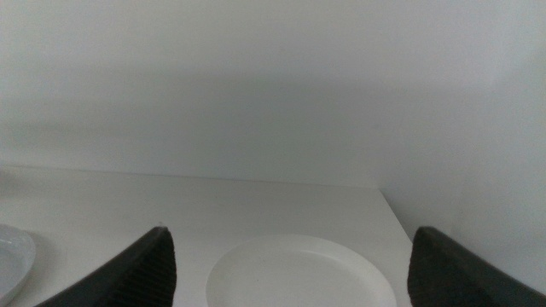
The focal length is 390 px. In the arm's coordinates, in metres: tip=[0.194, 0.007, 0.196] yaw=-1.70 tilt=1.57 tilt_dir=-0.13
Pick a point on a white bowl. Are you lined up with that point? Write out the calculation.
White bowl: at (18, 248)
Where the gripper would land if lowered vertically: below the picture
Offset right in the picture ≈ -0.263 m
Offset up in the picture ≈ 0.257 m
Picture right, in the arm's axes = (cos(yaw), sin(yaw)) = (cos(-1.70), sin(-1.70)) = (-0.129, -0.992)
Picture up, in the arm's axes = (-sin(yaw), cos(yaw)) = (0.992, -0.129)
Move = offset right · picture right + offset up · picture up = -0.263 · (-0.129, -0.992) + 0.257 · (0.992, -0.129) = (0.289, 0.228) m
Target = tip + move = (0.194, 0.007) + (0.289, 0.228) = (0.483, 0.235) m
Length of the move = √(0.289² + 0.228²) = 0.368 m
Lined up (within 0.02 m)? 0.368 ≥ 0.02, so no
